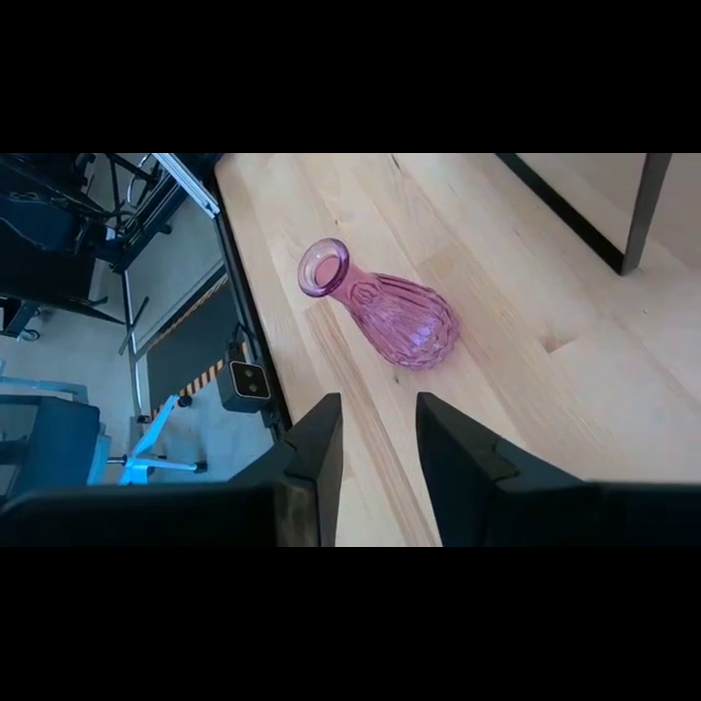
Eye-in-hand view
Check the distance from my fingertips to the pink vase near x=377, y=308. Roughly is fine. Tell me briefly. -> Around 130 mm, I'd say.
